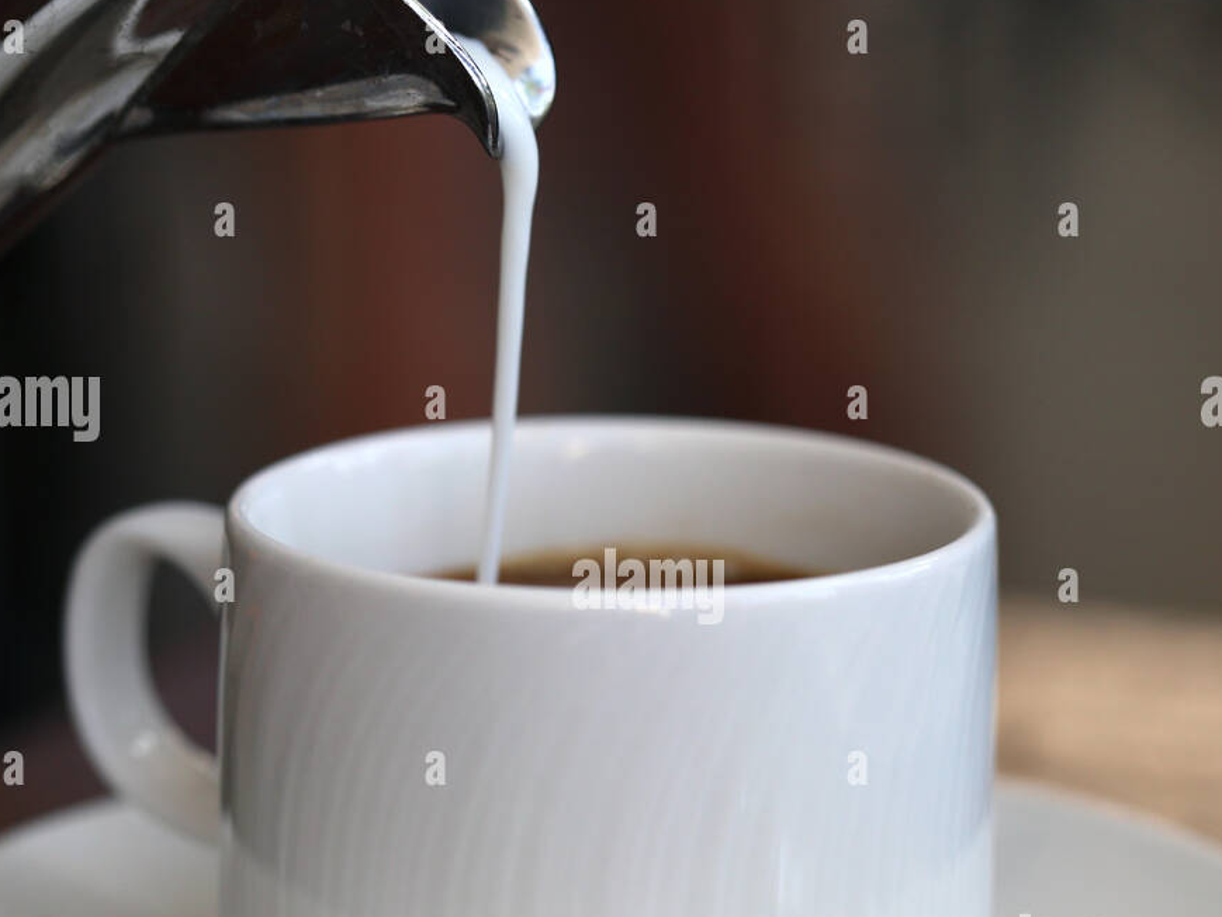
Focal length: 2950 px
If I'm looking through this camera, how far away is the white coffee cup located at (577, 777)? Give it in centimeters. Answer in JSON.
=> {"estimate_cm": 28.7}
